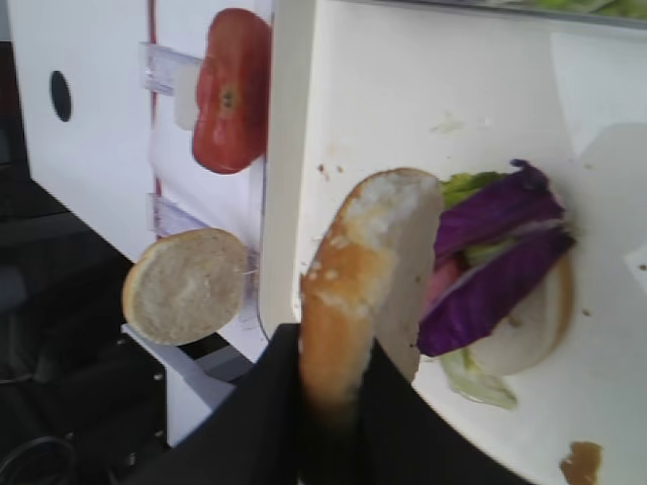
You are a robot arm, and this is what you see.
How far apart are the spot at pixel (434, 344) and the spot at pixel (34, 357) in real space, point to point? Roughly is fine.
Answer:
167 cm
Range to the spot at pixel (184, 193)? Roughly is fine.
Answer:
42 cm
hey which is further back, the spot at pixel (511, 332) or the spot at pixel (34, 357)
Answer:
the spot at pixel (34, 357)
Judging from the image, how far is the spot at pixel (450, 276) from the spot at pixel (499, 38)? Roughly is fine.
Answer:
11 cm
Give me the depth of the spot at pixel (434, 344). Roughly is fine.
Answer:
22 cm
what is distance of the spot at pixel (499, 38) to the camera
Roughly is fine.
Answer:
22 cm
